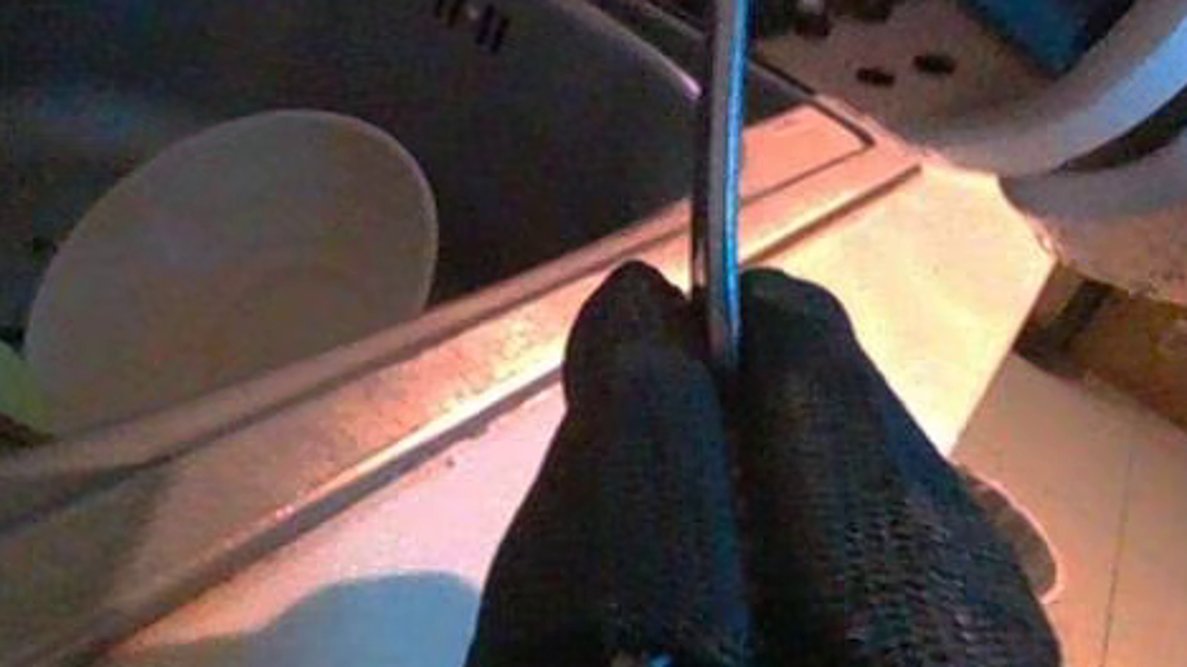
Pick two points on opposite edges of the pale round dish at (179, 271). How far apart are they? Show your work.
True span ≈ 16.6 cm
Endpoints: (27, 327), (427, 181)
Span in pixels = √((427 − 27)² + (327 − 181)²) = 426 px
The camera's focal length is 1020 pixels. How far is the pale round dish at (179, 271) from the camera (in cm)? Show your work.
Distance = focal length × true span / span in pixels = 1020 × 16.6 / 426 = 39.7 cm
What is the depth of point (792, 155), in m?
0.378
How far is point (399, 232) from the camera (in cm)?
40.2
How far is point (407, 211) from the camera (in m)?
0.403
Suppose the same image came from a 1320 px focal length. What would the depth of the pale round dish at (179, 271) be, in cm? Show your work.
Distance = focal length × true span / span in pixels = 1320 × 16.6 / 426 = 51.4 cm
